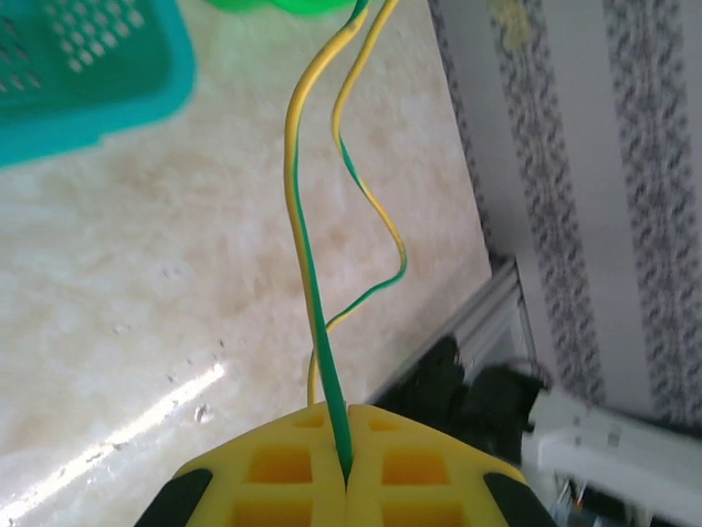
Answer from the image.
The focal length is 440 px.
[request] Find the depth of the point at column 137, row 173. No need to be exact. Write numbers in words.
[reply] thirty centimetres
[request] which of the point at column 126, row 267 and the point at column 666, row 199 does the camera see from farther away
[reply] the point at column 666, row 199
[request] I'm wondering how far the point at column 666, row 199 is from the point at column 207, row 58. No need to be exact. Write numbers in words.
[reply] fifty-five centimetres
